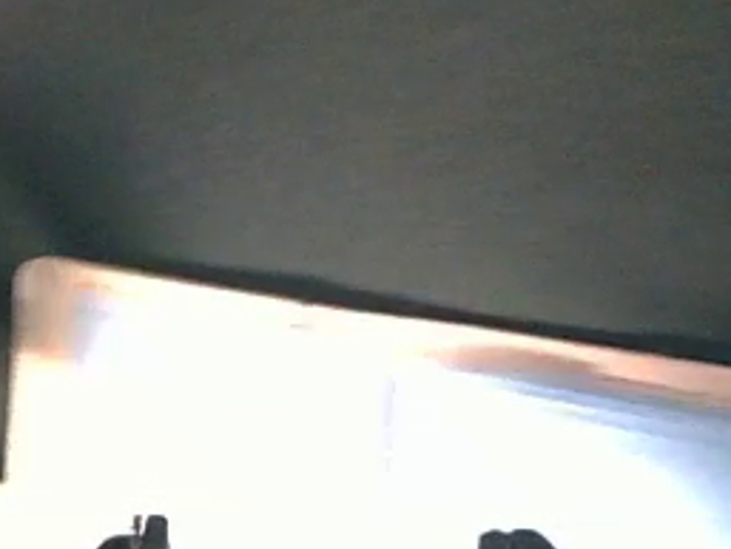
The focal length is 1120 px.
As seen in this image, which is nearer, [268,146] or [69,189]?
[268,146]

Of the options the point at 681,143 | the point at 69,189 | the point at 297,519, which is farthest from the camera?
the point at 69,189

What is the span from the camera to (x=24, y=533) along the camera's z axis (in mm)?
188

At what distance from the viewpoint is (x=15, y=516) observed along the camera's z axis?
0.189 metres

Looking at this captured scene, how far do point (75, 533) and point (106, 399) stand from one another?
0.078 ft

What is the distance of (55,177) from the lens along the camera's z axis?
0.186m

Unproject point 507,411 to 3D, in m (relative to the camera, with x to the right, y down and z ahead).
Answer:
(0.017, 0.017, 0.142)

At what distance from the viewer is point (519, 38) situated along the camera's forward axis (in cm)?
14.0

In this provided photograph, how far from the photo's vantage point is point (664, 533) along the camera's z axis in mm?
132

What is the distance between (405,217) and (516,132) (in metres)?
0.019

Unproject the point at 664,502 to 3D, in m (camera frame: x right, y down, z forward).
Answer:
(0.034, 0.026, 0.132)

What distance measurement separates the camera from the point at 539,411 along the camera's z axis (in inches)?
5.51

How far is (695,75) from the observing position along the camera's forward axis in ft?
0.423

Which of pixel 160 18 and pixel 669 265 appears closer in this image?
pixel 669 265

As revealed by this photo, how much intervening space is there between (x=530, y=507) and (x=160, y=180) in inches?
2.98

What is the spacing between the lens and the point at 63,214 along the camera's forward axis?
185 mm

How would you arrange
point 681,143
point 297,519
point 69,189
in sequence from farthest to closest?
point 69,189 > point 297,519 > point 681,143

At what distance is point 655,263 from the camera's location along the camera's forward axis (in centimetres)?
13.3

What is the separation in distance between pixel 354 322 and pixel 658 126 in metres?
0.048

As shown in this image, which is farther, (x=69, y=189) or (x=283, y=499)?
(x=69, y=189)

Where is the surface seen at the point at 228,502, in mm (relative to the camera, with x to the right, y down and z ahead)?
(-20, 33, 161)

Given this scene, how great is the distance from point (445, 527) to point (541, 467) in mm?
15

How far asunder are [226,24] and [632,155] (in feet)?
0.215
